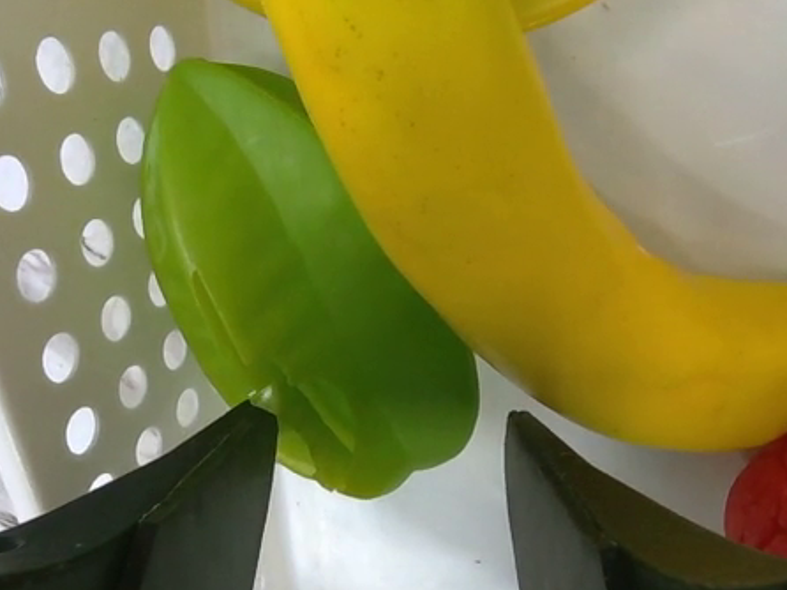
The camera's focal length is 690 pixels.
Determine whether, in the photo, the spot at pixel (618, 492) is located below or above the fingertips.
In the photo, the spot at pixel (618, 492) is below the fingertips.
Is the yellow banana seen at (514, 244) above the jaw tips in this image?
Yes.
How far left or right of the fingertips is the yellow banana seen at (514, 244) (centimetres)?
About 2.1 centimetres to the right, I think.
